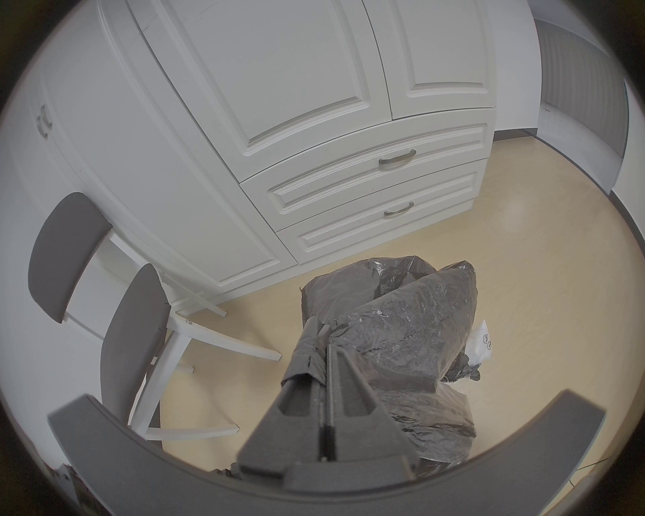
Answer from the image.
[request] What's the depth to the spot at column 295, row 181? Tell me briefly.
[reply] I'd estimate 0.408 m.
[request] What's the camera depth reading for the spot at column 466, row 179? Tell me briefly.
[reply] Roughly 0.485 m from the viewpoint.
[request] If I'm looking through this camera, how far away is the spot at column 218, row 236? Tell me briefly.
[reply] It's 0.479 m away.
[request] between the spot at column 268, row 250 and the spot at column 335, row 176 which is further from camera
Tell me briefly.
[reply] The farther one is the spot at column 268, row 250.
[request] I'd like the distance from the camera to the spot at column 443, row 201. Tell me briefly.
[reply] Depth: 0.546 m.
